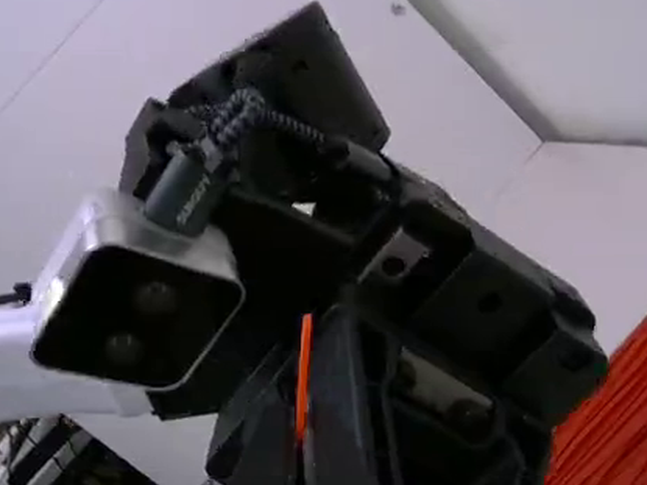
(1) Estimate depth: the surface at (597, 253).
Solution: About 0.667m
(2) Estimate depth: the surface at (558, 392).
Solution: About 0.157m
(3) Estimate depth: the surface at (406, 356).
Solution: About 0.145m
